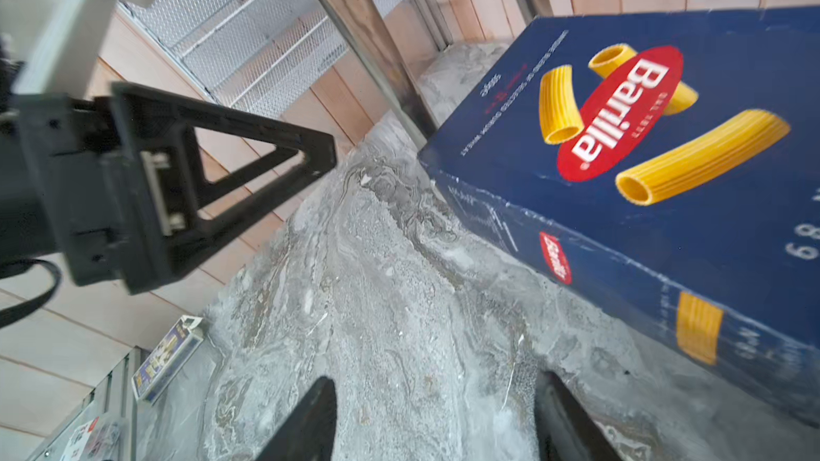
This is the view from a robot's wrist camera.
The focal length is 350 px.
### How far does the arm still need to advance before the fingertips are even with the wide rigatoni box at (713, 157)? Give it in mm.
63 millimeters

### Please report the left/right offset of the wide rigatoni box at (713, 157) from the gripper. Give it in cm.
11.1 centimeters to the right

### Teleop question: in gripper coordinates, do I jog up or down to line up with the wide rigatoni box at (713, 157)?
up

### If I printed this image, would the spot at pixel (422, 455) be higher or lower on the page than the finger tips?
lower

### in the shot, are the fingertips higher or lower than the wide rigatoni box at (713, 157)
lower

